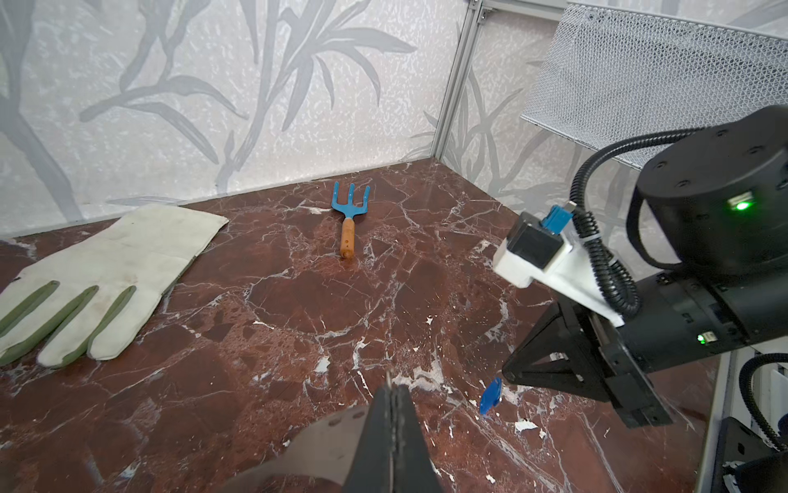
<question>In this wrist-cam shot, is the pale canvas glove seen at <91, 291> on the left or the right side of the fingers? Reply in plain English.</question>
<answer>The pale canvas glove seen at <91, 291> lies to the gripper's left.</answer>
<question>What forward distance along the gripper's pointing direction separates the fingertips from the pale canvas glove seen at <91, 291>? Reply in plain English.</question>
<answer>For the fingertips to be even with the pale canvas glove seen at <91, 291>, the arm must advance 7.8in.</answer>
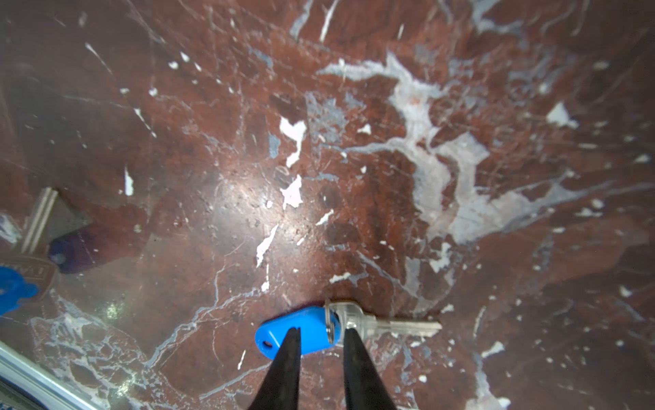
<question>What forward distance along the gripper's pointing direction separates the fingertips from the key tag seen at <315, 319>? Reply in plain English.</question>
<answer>For the fingertips to be even with the key tag seen at <315, 319>, the arm must advance 0.5in.</answer>
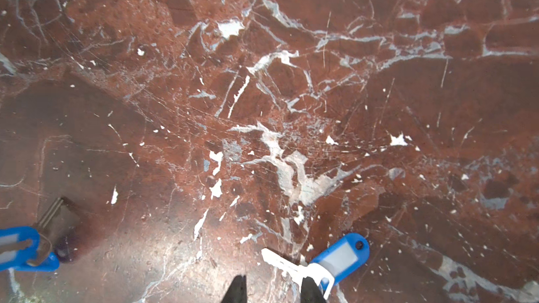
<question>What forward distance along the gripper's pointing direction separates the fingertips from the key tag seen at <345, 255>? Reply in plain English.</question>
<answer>For the fingertips to be even with the key tag seen at <345, 255>, the arm must advance 2.0in.</answer>
